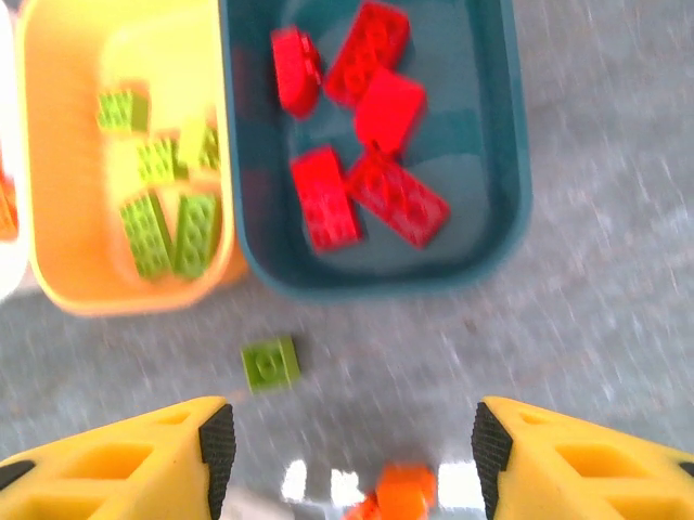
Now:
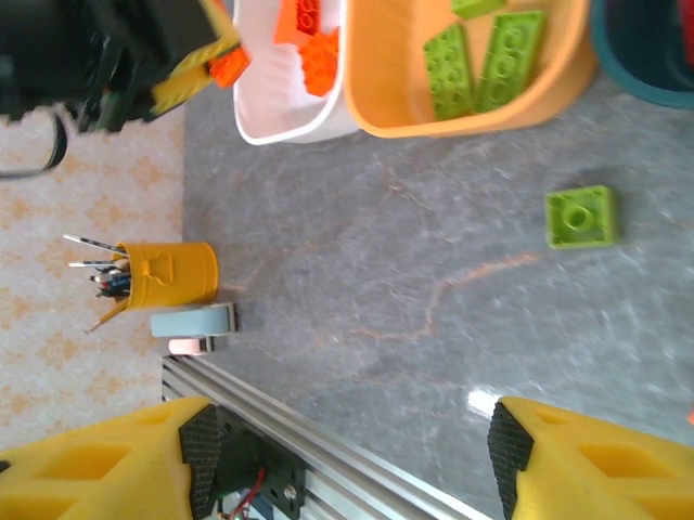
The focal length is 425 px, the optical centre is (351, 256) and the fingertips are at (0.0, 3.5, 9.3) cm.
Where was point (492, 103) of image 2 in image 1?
[188, 266]
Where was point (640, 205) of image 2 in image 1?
[310, 347]
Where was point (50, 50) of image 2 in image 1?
out of view
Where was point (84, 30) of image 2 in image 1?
out of view
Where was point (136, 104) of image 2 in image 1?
out of view
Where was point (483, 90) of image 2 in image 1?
[178, 254]
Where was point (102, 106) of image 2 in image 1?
out of view
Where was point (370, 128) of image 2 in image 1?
[61, 301]
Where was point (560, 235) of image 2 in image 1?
[257, 377]
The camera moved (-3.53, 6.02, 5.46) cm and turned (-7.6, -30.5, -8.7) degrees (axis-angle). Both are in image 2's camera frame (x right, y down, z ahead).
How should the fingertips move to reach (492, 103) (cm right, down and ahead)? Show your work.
Same point in image 1: (188, 266)
Lens distortion: small
Corrected for the turn = (188, 266) rotated by (7.6, 30.5, 8.7) degrees = (426, 203)
Disparity in y = 203 - 103 = 100 px
Pixels from centre = 203 - 256 = -53 px
Depth = (focal length · move down - pixels from centre · move ahead) / disparity = (425 · 6.02 - (-53) · 5.46) / 100 = (2558.5 - (-289.38)) / 100 = 2847.88 / 100 = 28.5 cm
Right of the camera ≈ 9.6 cm
Down from the camera ≈ -10.3 cm
From the fingertips = (right, down, depth) - fingertips = (9.6, -10.3, 28.5) - (0.0, 3.5, 9.3) = (9.6, -13.8, 19.2) cm
Between the fingers? no
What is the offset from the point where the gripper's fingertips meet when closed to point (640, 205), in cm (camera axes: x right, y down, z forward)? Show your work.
Same point in image 1: (310, 347)
Lens distortion: small
Corrected for the turn = (310, 347) rotated by (7.6, 30.5, 8.7) degrees = (536, 304)
Disparity in x = 536 - 640 = -104 px
Pixels from centre = 536 - 351 = 185 px
Depth = (focal length · move right - pixels from centre · move ahead) / disparity = (425 · (-3.53) - 185 · 5.46) / (-104) = (-1500.25 - 1010.1) / (-104) = -2510.35 / (-104) = 24.1 cm
Right of the camera ≈ 16.6 cm
Down from the camera ≈ -2.9 cm
From the fingertips = (right, down, depth) - fingertips = (16.6, -2.9, 24.1) - (0.0, 3.5, 9.3) = (16.6, -6.4, 14.8) cm
Between the fingers? no
